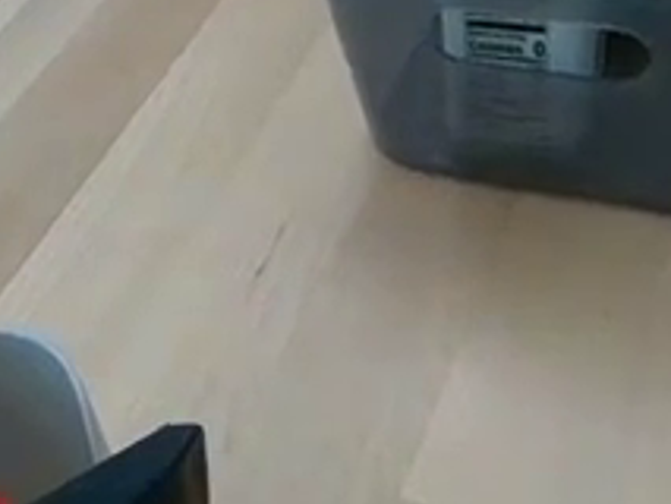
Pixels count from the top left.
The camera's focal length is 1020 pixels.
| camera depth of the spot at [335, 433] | 26.5 cm |
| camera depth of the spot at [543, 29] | 25.5 cm |
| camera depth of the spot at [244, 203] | 32.5 cm |
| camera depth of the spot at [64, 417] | 19.1 cm |
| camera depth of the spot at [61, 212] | 33.5 cm |
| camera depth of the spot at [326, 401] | 27.2 cm |
